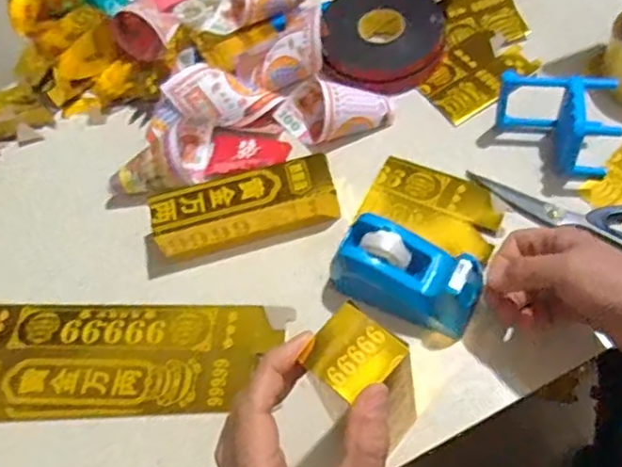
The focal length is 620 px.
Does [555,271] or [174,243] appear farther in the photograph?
[174,243]

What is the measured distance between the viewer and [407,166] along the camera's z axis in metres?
0.55

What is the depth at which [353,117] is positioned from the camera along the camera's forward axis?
0.56 m

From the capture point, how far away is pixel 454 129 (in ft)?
1.87

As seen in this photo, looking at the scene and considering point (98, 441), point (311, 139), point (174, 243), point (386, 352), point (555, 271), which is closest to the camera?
point (386, 352)

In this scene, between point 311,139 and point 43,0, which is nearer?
point 311,139

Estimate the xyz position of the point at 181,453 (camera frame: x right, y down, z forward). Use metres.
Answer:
(-0.089, 0.155, 0.449)

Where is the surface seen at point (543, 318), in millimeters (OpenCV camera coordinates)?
(178, 65, 450)

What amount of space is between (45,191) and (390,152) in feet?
1.05

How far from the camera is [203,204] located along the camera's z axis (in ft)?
1.69

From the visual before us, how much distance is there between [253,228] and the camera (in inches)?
20.58

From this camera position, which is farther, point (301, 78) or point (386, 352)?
point (301, 78)

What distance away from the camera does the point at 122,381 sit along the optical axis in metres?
0.49

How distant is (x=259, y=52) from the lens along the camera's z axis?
0.61m

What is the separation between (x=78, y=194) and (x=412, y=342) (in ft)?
1.11

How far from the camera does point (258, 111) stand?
59.2cm

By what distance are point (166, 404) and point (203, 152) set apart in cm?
23.5

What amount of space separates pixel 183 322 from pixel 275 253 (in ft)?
0.31

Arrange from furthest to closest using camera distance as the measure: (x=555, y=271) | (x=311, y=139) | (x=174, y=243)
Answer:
(x=311, y=139)
(x=174, y=243)
(x=555, y=271)

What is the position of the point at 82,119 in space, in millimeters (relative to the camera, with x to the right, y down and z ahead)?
(-220, -112, 644)

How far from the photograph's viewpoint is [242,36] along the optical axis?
65.6 cm

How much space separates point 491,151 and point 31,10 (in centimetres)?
47.3

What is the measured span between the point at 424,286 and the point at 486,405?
0.10 m
